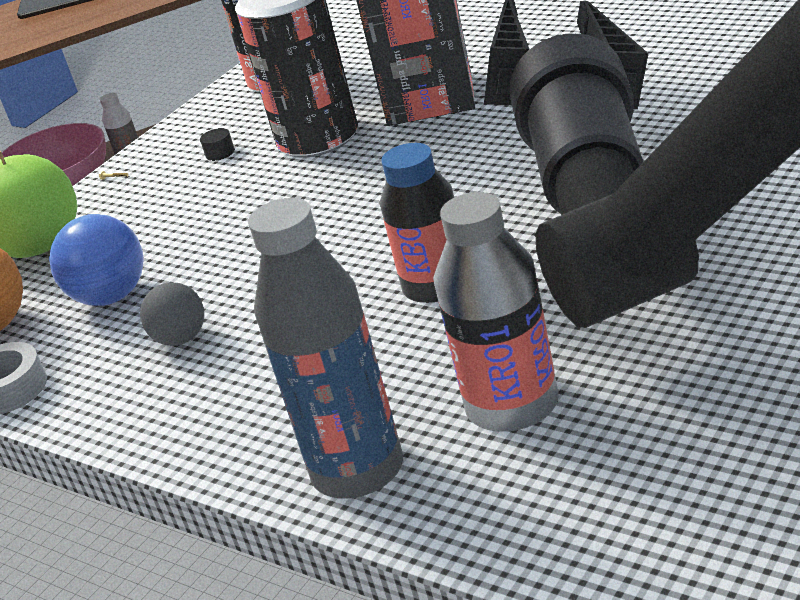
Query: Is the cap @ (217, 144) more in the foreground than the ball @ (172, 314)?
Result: Nope.
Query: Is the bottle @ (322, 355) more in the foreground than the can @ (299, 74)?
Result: Yep.
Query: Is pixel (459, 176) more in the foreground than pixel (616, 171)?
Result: Nope.
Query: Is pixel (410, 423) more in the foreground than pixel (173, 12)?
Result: Yep.
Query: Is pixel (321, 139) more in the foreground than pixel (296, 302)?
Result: Nope.
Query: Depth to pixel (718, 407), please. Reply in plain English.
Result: Estimated at 0.689 m.
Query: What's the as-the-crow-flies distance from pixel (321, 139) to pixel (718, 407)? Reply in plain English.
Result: The distance is about 0.427 m.
